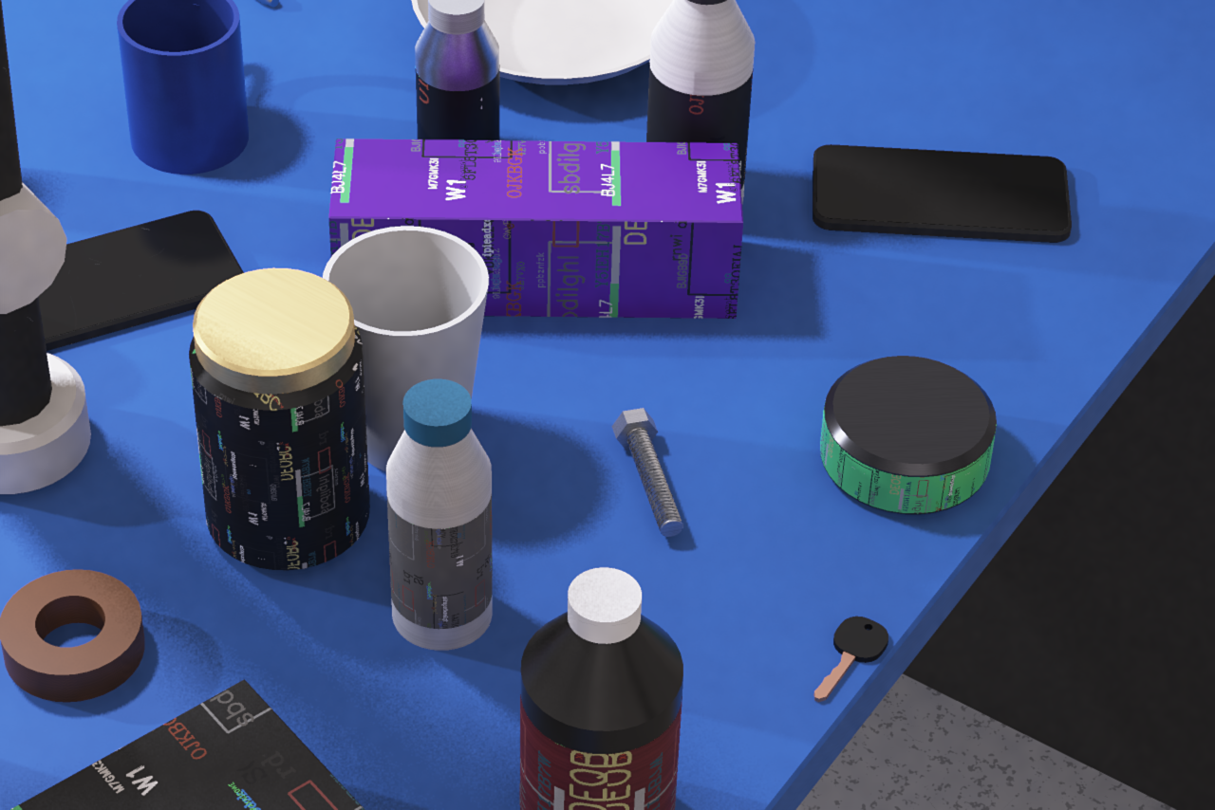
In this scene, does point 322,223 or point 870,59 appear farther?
point 870,59

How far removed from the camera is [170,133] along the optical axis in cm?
155.5

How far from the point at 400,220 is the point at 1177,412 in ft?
2.890

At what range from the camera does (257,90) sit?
5.350 feet

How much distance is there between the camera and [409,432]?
1250 millimetres

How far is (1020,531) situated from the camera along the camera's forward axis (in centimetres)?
231.8

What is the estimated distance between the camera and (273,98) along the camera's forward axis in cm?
162.6

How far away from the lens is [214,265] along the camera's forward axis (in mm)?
1508

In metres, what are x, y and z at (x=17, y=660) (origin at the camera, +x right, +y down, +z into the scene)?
(-0.267, 0.116, 1.293)

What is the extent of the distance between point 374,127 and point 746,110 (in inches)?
8.89

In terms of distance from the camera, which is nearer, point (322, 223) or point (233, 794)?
point (233, 794)

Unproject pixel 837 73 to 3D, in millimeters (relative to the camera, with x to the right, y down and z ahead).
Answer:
(134, -193, 1656)

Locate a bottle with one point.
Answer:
(439, 521)

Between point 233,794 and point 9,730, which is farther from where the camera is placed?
point 9,730

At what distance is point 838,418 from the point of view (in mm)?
1397

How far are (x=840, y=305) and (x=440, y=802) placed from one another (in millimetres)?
389

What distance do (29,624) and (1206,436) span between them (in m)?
1.100

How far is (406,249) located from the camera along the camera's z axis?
139.2 cm
